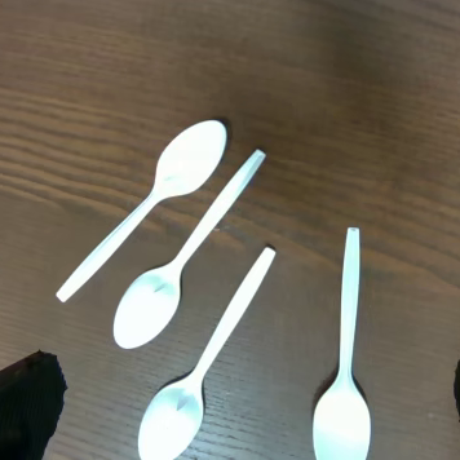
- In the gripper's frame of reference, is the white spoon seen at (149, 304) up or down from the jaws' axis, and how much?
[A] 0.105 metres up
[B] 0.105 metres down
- B
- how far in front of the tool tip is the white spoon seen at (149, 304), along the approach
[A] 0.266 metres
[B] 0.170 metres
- B
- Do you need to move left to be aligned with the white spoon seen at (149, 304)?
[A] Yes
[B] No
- A
